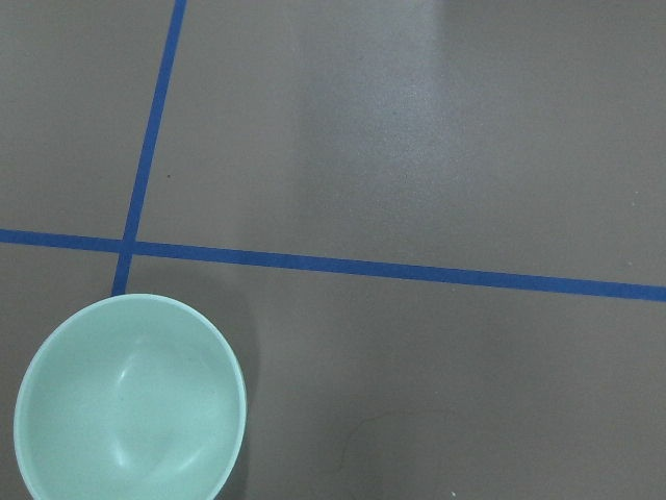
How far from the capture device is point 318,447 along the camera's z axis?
12.38 inches

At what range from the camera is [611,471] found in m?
0.301

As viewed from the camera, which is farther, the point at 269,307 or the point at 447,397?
the point at 269,307

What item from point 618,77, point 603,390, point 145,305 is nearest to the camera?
point 145,305

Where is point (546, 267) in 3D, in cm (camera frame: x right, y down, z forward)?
(14.7, 1.3, 33.1)

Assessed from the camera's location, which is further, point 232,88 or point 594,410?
point 232,88

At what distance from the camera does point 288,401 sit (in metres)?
0.322

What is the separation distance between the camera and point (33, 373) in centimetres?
28.3

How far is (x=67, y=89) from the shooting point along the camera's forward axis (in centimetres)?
38.6

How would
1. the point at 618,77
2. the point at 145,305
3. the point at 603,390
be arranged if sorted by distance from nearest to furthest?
the point at 145,305 → the point at 603,390 → the point at 618,77

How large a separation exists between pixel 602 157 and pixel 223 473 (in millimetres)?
327

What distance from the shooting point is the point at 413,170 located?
35.2 centimetres

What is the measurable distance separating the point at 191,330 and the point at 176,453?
3.30 inches

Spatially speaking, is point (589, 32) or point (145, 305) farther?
point (589, 32)

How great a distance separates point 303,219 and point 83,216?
0.546 ft

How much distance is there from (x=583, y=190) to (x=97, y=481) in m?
0.375

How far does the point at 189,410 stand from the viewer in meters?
0.317

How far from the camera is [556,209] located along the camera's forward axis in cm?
33.9

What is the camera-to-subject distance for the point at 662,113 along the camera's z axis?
0.349m

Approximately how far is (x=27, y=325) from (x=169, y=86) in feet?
0.681

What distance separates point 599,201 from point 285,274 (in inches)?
8.97

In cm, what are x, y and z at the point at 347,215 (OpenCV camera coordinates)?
(1.0, -2.4, 34.8)

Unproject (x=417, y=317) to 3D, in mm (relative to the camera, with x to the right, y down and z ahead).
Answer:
(58, 47, 329)
